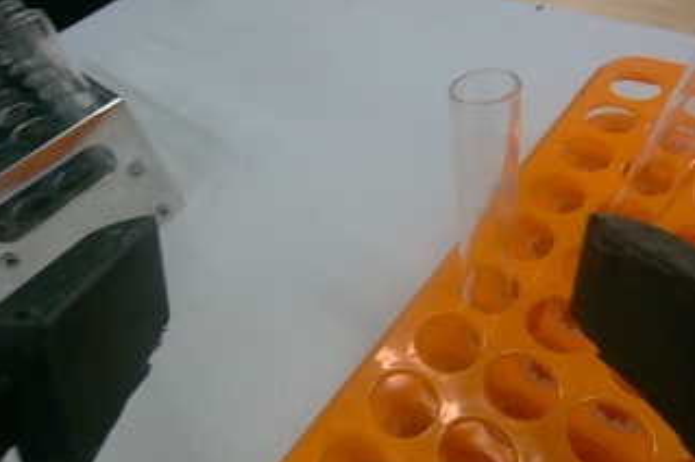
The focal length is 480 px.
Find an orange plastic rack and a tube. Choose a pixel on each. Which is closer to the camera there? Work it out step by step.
Orange plastic rack: pixel (480, 412), depth ≈ 12.3 cm
Tube: pixel (484, 94), depth ≈ 10.1 cm
Compare the depths: 10.1 < 12.3
Closer to the camera: tube
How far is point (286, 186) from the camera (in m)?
0.266
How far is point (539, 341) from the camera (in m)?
0.134
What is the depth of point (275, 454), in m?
0.177
